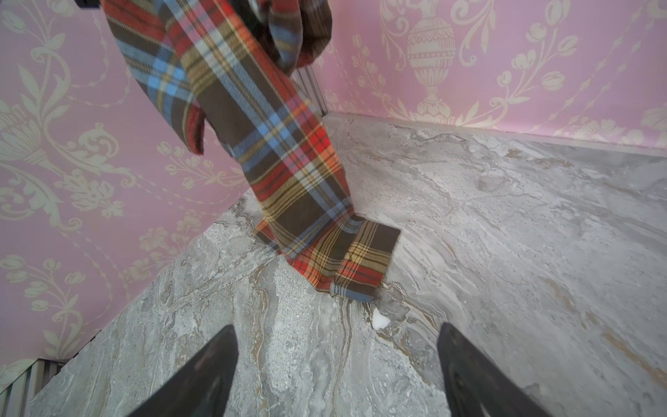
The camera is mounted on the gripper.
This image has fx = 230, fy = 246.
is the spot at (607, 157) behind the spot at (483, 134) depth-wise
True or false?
false

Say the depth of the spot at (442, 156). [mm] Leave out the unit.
374

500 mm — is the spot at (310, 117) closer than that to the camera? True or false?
true

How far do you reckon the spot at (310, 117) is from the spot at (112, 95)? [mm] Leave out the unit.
380

